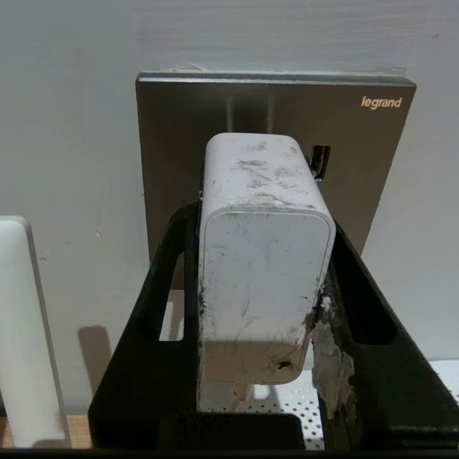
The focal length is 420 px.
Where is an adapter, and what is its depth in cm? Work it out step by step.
Pixel: (262, 255)
Endpoints: (199, 258), (328, 262)
Span in the image = sqrt((328 - 199)^2 + (262 - 258)^2) = 129 px
Physical span ≈ 2.9 cm
Depth = focal length * physical span / span in the image = 420 * 2.9 / 129 = 9.4 cm
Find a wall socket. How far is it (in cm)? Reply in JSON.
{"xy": [275, 127], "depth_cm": 13.1}
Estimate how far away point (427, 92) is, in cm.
13.6
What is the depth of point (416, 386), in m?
0.07
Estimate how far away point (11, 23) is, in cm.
11.9
